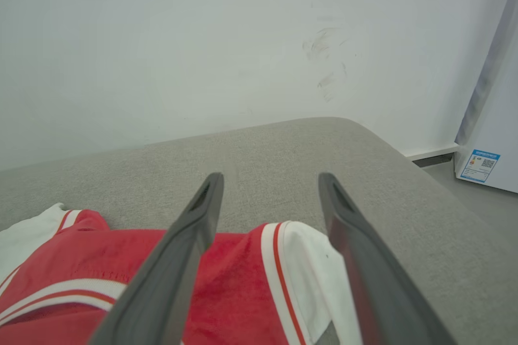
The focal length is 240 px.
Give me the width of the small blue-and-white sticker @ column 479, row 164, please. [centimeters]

Looks like 8.2 centimeters.

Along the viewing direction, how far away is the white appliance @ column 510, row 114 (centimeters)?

The white appliance @ column 510, row 114 sits about 63.7 centimeters away.

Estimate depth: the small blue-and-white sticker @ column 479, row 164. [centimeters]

I'd estimate 75.3 centimeters.

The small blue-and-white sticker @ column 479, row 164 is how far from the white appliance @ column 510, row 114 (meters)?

Estimated: 0.182 meters.

